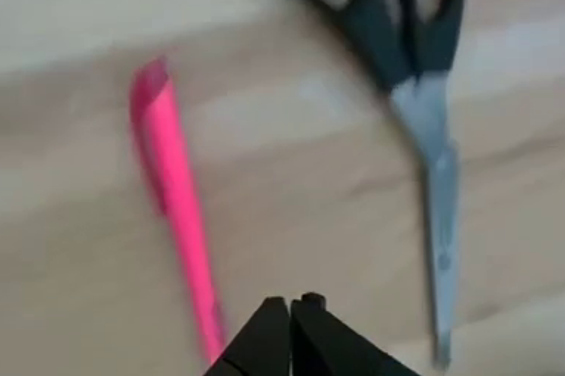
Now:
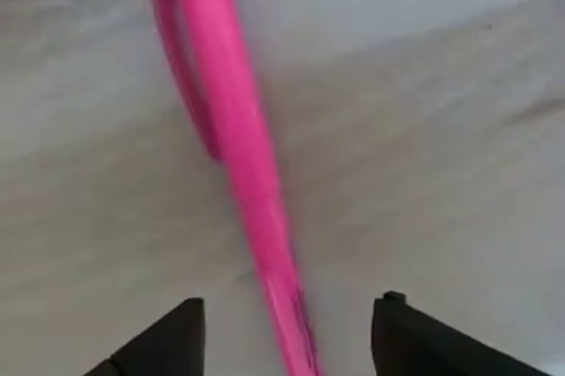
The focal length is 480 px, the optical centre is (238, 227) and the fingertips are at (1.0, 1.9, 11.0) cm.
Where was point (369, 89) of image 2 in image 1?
[257, 174]
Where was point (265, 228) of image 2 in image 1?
[195, 260]
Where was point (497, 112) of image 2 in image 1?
[332, 190]
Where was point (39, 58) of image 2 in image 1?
[40, 147]
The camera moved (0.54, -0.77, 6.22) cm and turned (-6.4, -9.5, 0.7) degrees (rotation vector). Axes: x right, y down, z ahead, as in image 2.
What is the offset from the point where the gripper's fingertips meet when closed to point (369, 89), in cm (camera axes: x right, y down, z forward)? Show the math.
Same point in image 1: (257, 174)
Lens distortion: small
With the camera's turn undone = (257, 174) rotated by (6.4, 9.5, -0.7) degrees = (338, 116)
Shift in x = 338 − 369 = -31 px
Pixels from centre = 338 − 238 = 100 px
Depth = (focal length × move right − pixels from centre × move ahead) / shift = (480 × 0.54 − 100 × 6.22) / (-31) = (259.2 − 622) / (-31) = -362.8 / (-31) = 11.7 cm
Right of the camera = (x − centre x) × depth / focal length = (369 − 238) × 11.7 / 480 = 3.2 cm
Down from the camera = (y − centre y) × depth / focal length = (89 − 227) × 11.7 / 480 = -3.4 cm
From the fingertips = (right, down, depth) − fingertips = (3.2, -3.4, 11.7) − (1.0, 1.9, 11.0) = (2.2, -5.3, 0.7) cm
Between the fingers? no
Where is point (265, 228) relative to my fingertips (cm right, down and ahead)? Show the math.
Same point in image 1: (195, 260)
Lens distortion: small
With the camera's turn undone = (195, 260) rotated by (6.4, 9.5, -0.7) degrees = (275, 206)
Shift in y = 206 − 228 = -22 px
Pixels from centre = 206 − 227 = -21 px
Depth = (focal length × move down − pixels from centre × move ahead) / shift = (480 × (-0.77) − (-21) × 6.22) / (-22) = (-369.6 − (-130.62)) / (-22) = -238.98 / (-22) = 10.9 cm
Right of the camera = (x − centre x) × depth / focal length = (265 − 238) × 10.9 / 480 = 0.6 cm
Down from the camera = (y − centre y) × depth / focal length = (228 − 227) × 10.9 / 480 = 0.0 cm
From the fingertips = (right, down, depth) − fingertips = (0.6, 0.0, 10.9) − (1.0, 1.9, 11.0) = (-0.4, -1.9, -0.1) cm
Between the fingers? maybe
